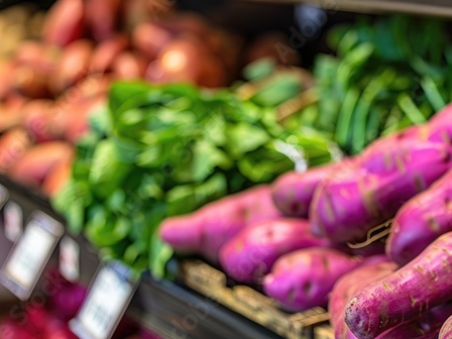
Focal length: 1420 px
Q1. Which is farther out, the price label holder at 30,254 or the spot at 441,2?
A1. the price label holder at 30,254

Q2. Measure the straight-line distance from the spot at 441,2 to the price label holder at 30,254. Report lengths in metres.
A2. ~0.603 metres

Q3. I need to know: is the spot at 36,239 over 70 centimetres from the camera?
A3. yes

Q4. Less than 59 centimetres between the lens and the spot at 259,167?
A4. no

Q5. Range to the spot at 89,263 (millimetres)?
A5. ~1366 millimetres

